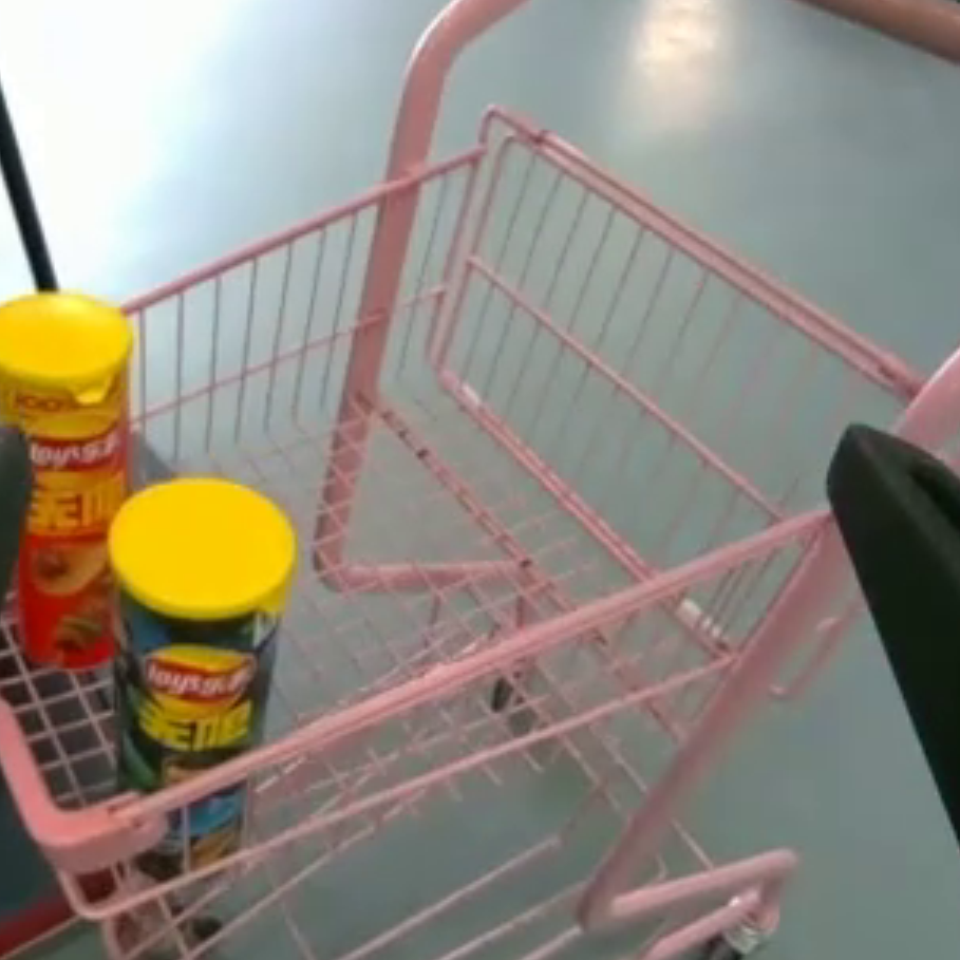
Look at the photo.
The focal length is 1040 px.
Prompt: Estimate how far the yellow lid @ x=204, y=546 lies from the can @ x=55, y=334 in the physical scene.
a) 0.097 m
b) 0.159 m
c) 0.059 m
Response: b

Prompt: I need the width of the yellow lid @ x=204, y=546.
a) 0.066 m
b) 0.030 m
Response: a

Prompt: Which is the far one, the can @ x=55, y=334 or the yellow lid @ x=204, y=546?
a) the yellow lid
b) the can
Response: b

